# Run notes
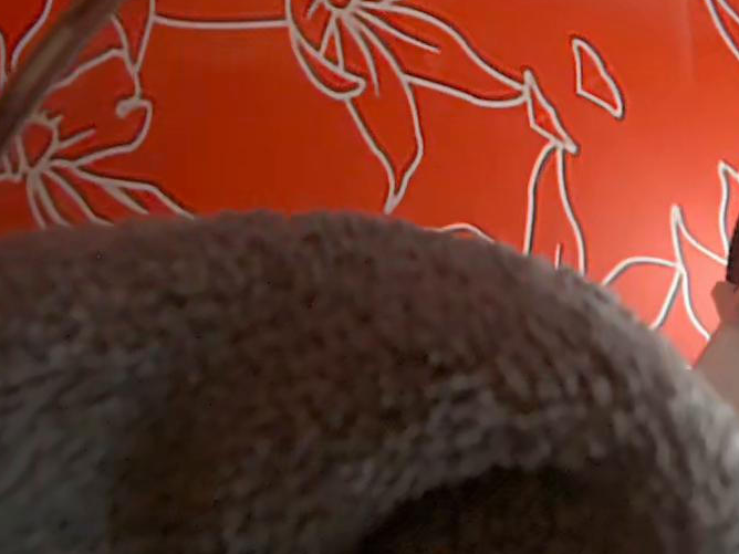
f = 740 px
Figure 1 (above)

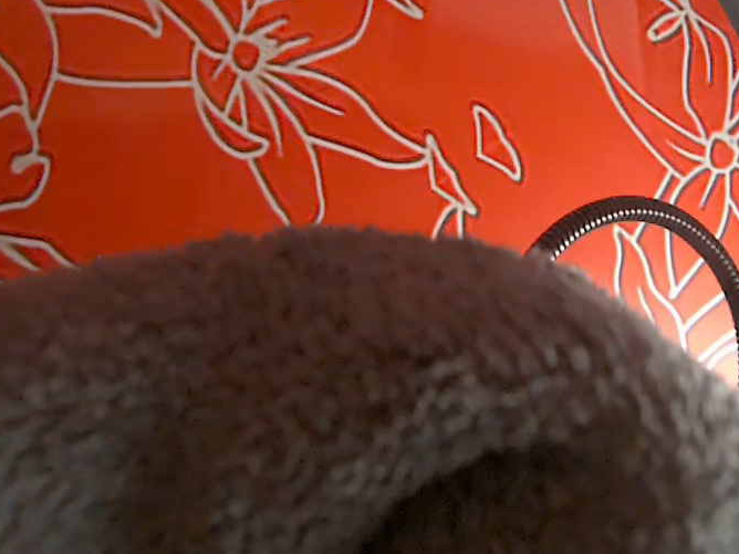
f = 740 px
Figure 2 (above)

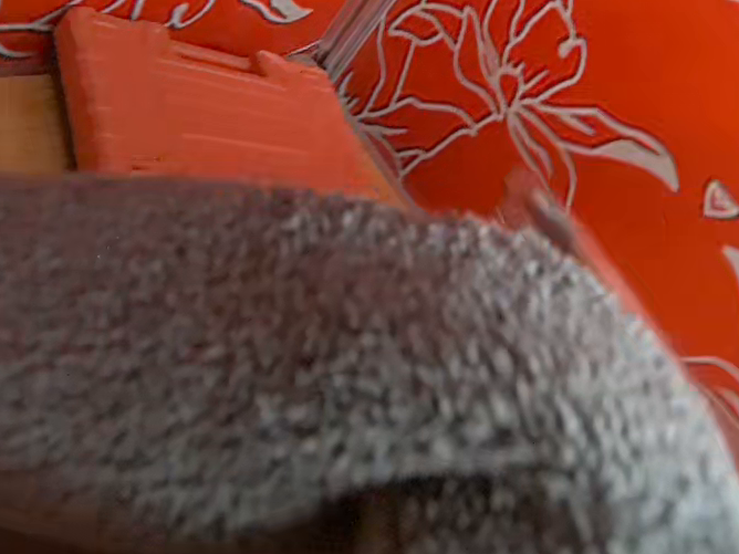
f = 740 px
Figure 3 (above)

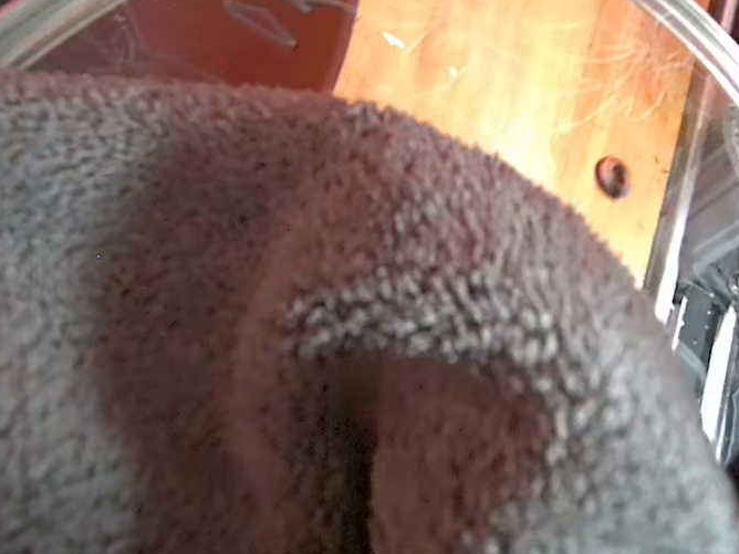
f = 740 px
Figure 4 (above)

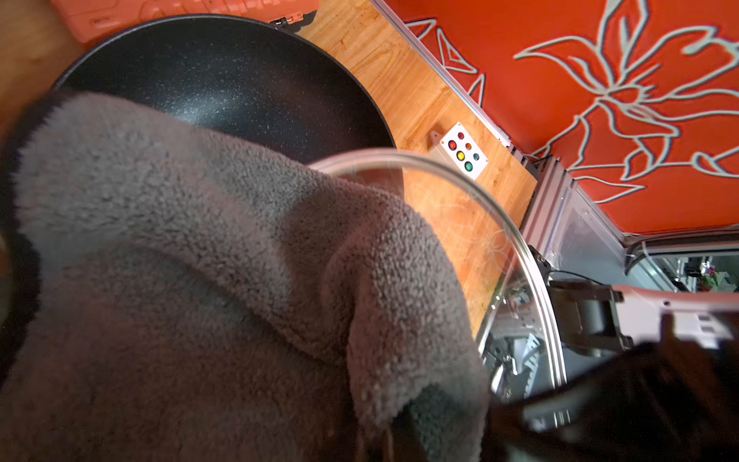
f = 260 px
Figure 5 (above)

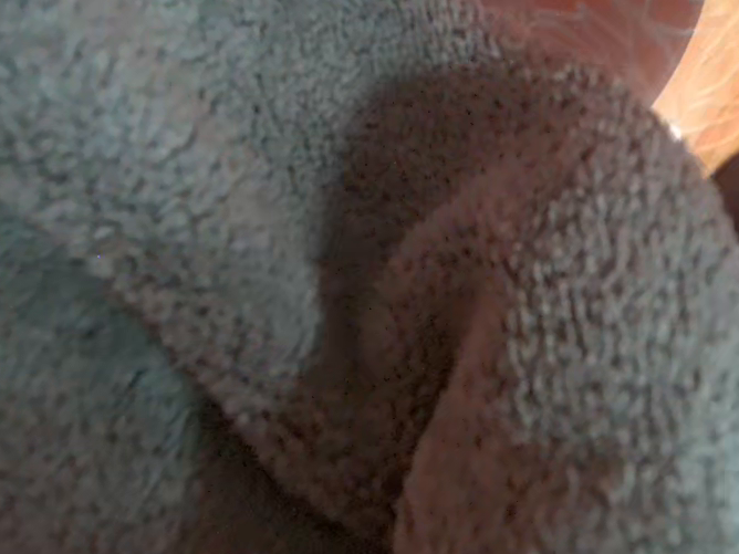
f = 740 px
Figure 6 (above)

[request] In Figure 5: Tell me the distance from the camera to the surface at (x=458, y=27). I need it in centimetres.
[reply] around 48 cm
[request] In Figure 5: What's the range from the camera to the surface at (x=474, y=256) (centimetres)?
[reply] around 43 cm
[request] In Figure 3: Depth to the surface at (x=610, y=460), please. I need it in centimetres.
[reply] around 7 cm
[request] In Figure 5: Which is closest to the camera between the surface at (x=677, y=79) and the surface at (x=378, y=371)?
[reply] the surface at (x=378, y=371)
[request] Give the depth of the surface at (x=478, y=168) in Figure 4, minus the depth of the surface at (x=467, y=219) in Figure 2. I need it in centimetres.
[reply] -67 cm
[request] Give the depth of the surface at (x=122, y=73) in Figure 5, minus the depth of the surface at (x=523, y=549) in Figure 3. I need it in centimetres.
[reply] 15 cm
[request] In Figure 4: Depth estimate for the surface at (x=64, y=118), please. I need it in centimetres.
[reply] around 10 cm
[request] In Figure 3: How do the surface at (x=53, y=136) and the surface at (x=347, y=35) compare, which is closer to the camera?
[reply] the surface at (x=53, y=136)
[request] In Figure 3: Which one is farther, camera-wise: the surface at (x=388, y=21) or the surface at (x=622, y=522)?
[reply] the surface at (x=388, y=21)
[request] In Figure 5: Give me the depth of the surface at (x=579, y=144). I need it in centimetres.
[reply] around 51 cm
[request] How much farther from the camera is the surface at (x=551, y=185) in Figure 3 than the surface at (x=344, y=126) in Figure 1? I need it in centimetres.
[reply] 12 cm
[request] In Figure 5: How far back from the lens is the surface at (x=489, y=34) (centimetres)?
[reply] around 46 cm
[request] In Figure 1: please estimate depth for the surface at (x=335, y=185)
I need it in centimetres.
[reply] around 71 cm
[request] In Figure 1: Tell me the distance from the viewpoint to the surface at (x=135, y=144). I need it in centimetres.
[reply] around 71 cm
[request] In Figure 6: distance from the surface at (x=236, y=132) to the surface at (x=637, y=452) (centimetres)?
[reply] around 6 cm
